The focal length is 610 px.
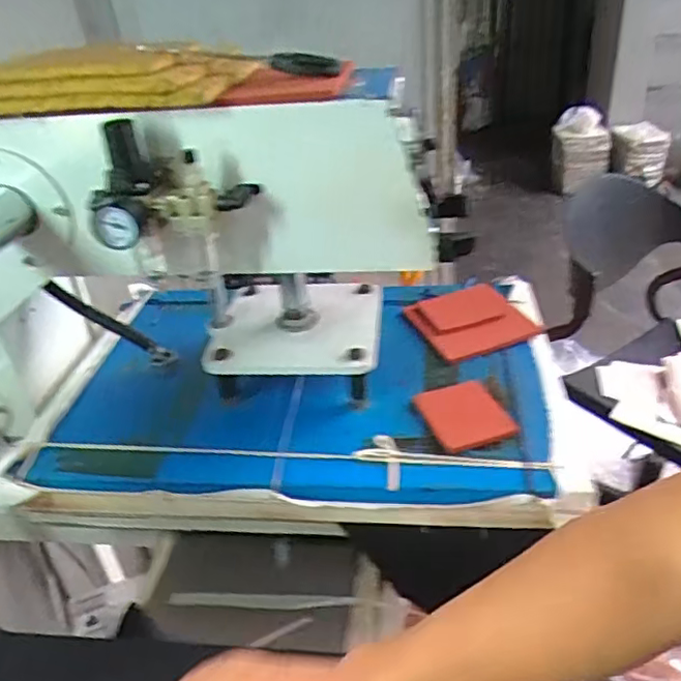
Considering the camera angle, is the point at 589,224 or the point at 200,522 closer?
the point at 200,522

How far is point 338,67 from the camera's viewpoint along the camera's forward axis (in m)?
0.592

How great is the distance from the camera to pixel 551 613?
37.3 cm

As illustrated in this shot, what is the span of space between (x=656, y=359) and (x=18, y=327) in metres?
1.356

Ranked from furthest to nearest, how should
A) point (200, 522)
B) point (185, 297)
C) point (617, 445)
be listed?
point (617, 445), point (185, 297), point (200, 522)

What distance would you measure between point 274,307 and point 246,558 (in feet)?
1.019

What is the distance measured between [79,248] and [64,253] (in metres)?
0.026

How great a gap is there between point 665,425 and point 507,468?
2.606 feet

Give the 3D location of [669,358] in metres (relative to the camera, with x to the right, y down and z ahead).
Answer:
(0.775, 0.043, 1.439)

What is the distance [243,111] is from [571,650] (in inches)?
19.08

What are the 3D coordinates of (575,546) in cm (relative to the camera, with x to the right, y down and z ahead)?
(14.9, 13.1, 38.7)

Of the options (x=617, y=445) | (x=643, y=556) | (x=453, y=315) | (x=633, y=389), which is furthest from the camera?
(x=617, y=445)

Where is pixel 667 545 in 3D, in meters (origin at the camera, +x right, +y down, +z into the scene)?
(0.185, 0.116, 0.345)

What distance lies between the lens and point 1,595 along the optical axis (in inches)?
39.76

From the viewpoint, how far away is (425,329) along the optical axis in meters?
0.813

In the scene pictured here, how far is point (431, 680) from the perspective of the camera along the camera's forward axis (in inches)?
15.12

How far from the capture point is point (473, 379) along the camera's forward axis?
735mm

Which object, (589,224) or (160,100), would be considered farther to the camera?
(589,224)

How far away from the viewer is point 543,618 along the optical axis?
1.229 feet

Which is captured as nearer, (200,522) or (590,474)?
(200,522)

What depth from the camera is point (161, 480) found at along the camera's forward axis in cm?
63.0

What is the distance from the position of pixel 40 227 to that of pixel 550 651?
57.6 cm

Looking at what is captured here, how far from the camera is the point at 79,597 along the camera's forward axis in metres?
1.128
